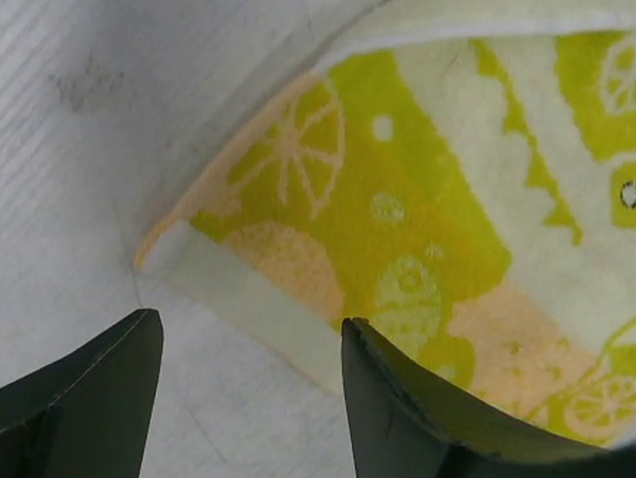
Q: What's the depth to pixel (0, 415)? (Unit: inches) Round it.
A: 3 inches.
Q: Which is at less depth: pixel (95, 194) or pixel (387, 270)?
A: Pixel (95, 194).
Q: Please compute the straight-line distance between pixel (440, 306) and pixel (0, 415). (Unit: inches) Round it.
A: 7 inches.
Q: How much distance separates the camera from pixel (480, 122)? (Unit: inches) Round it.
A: 8 inches.
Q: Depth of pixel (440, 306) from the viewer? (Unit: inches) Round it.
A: 8 inches.
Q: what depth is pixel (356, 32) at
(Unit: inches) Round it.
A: 6 inches.
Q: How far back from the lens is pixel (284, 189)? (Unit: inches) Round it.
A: 7 inches.
